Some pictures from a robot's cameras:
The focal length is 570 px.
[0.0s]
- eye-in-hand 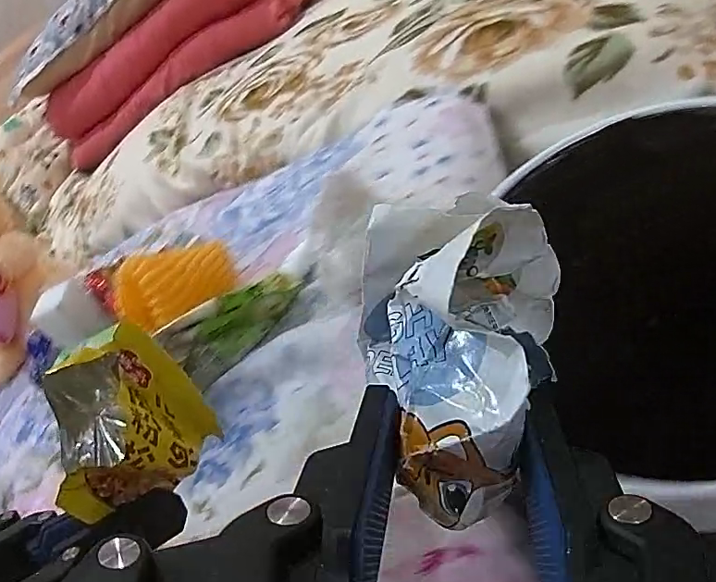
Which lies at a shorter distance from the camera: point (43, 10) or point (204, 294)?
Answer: point (204, 294)
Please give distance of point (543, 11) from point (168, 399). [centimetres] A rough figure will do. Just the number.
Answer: 44
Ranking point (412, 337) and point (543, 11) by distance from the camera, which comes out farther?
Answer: point (543, 11)
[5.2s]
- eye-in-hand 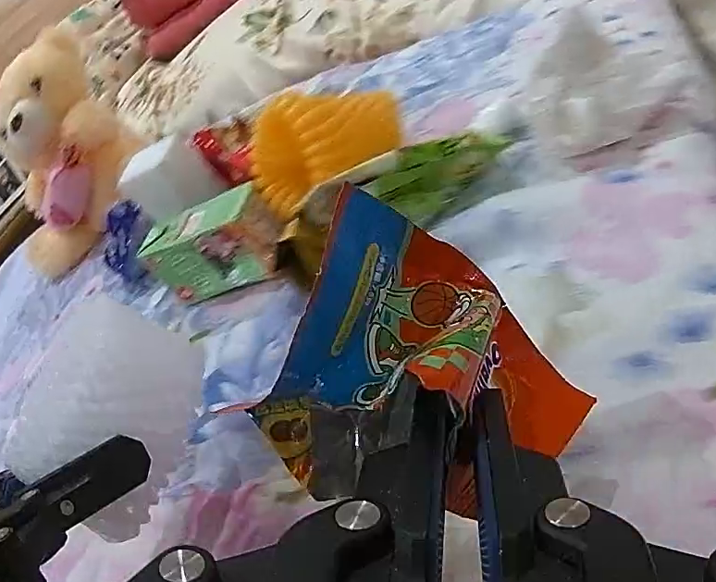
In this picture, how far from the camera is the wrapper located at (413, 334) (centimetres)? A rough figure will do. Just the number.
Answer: 13
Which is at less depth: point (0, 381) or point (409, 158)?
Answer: point (409, 158)
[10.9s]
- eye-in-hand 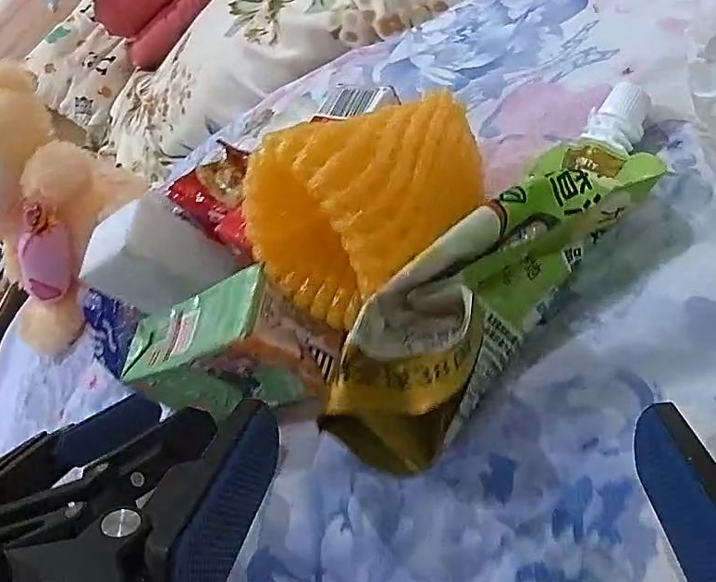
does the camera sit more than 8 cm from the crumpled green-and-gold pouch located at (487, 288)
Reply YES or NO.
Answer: YES
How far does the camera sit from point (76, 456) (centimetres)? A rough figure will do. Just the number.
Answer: 23
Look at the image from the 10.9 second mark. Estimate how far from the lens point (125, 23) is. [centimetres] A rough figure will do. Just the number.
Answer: 86
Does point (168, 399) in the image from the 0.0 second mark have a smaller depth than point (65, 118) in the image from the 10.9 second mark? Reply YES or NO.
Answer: YES
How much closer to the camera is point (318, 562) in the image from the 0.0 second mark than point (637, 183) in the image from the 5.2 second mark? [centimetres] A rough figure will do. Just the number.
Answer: 13
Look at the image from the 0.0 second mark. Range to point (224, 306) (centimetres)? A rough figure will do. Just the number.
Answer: 33
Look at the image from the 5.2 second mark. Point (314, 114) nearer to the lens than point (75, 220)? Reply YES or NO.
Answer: YES
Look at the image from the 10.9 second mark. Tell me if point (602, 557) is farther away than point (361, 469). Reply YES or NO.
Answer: NO
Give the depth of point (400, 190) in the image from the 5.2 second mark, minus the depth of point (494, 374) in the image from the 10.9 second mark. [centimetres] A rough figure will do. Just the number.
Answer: 10
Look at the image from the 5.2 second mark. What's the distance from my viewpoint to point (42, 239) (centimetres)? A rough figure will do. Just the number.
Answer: 52
